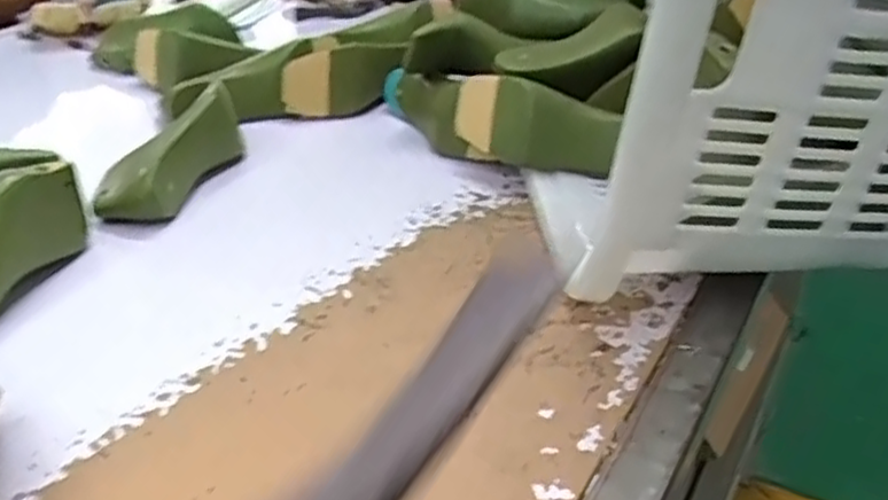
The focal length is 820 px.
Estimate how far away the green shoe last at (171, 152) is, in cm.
84.3
